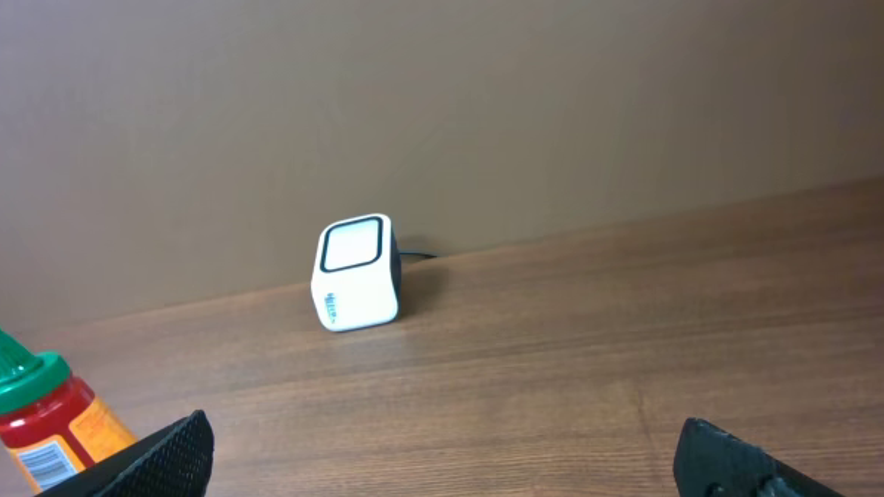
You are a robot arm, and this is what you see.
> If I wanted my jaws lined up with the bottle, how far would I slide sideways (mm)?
211mm to the left
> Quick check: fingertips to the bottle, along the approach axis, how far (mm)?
approx. 125mm
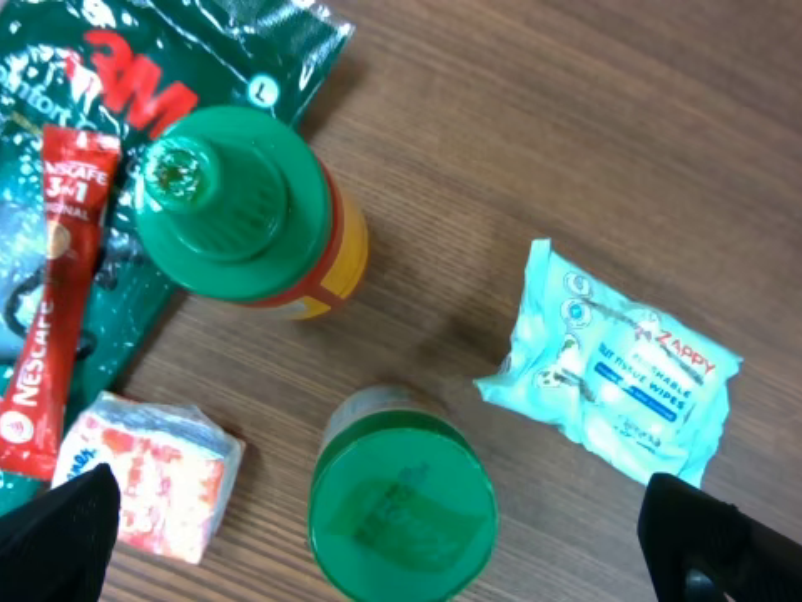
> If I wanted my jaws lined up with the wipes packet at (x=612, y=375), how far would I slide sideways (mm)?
103mm to the right
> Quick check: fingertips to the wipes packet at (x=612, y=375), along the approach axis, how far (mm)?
approx. 134mm
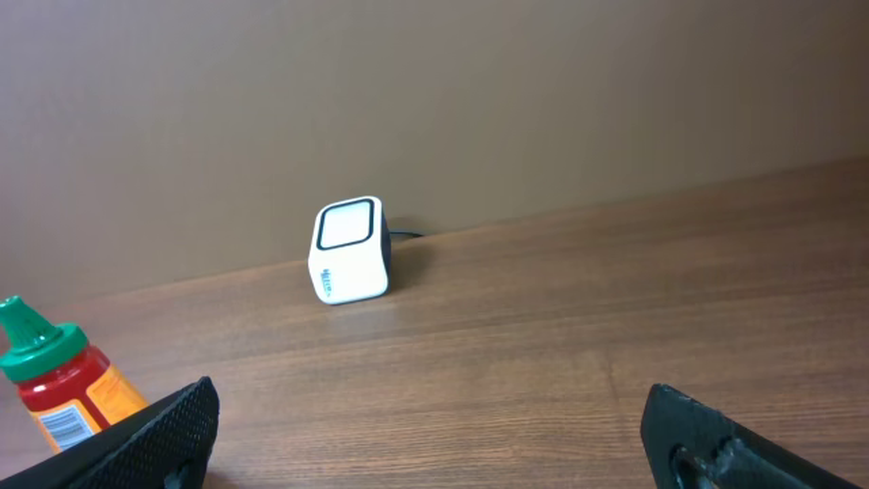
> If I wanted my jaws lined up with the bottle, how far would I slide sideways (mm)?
211mm to the left
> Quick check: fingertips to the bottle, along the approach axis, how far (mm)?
approx. 125mm
